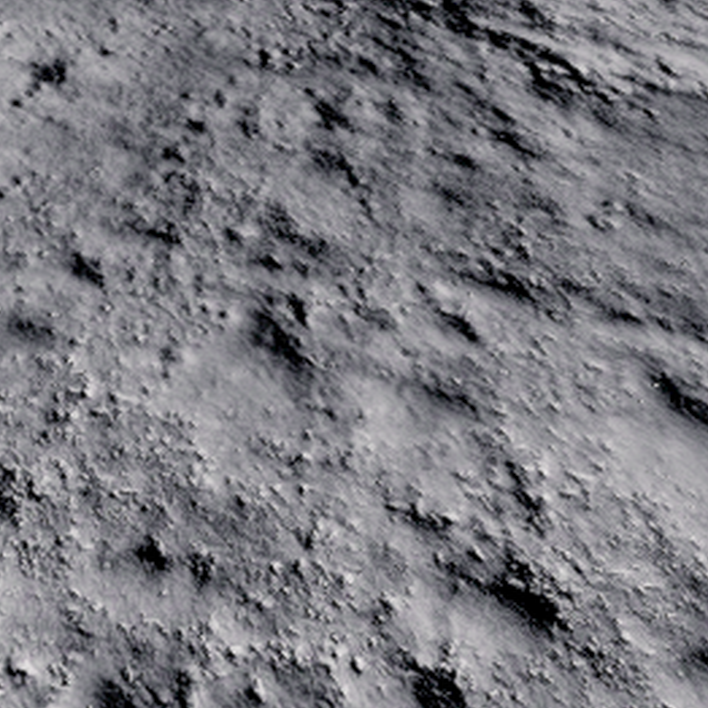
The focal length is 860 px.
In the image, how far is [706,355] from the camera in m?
9.43

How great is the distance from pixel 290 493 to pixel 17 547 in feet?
6.84

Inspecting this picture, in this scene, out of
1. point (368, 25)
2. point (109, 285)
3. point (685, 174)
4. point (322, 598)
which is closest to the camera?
point (322, 598)

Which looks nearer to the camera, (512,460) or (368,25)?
(512,460)

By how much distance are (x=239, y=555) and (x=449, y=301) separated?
13.2 feet

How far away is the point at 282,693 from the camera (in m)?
6.16

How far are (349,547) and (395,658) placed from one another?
0.94 m

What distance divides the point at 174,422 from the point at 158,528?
1146mm

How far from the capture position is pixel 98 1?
1767cm

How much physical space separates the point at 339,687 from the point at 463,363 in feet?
11.9

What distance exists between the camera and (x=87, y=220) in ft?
34.3

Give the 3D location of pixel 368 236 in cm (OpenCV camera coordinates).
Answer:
(18, -152, 1072)

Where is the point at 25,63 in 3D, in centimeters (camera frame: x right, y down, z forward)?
(-576, -511, 1450)

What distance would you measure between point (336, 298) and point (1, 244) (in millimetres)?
3912

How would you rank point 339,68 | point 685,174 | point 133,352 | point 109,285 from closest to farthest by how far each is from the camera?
point 133,352 < point 109,285 < point 685,174 < point 339,68

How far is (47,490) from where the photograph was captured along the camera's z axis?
23.7 feet

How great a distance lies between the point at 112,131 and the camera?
494 inches

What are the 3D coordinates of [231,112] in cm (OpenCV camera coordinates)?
(-197, -391, 1337)

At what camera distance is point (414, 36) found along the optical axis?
17.0 meters

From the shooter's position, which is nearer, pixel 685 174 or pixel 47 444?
pixel 47 444

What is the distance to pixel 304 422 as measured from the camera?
8.09 metres

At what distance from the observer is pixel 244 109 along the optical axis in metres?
13.5

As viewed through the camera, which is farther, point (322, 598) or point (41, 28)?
point (41, 28)
